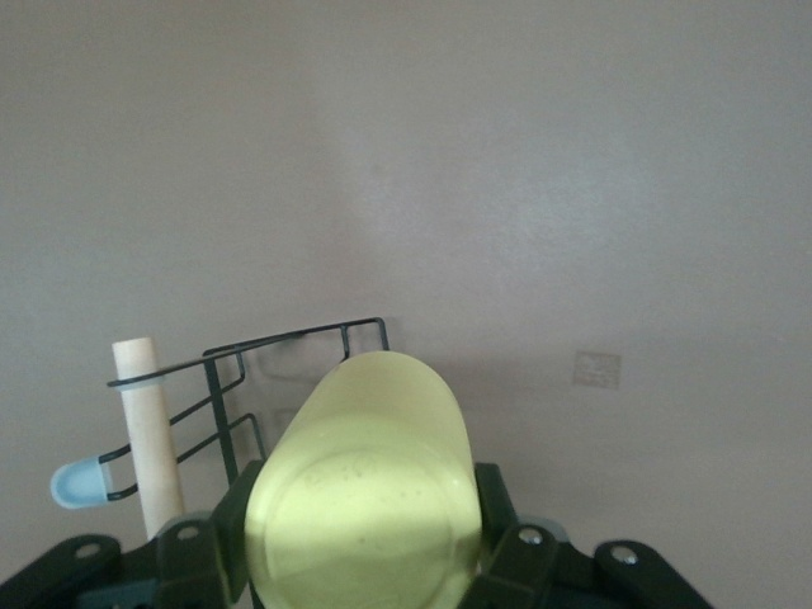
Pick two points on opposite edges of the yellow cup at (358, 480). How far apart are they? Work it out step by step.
Physical size ≈ 5.4 cm
Edges: (256, 480), (475, 480)
Size in the image = 475 - 256 = 219 px
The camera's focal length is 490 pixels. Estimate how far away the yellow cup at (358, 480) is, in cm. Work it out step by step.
Depth = focal length · physical size / size in the image = 490 · 5.4 / 219 = 12.1 cm
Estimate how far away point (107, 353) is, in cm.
36.4
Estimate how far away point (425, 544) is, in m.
0.113
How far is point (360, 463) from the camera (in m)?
0.114
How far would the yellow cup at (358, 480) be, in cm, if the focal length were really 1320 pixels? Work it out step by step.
Depth = focal length · physical size / size in the image = 1320 · 5.4 / 219 = 32.5 cm
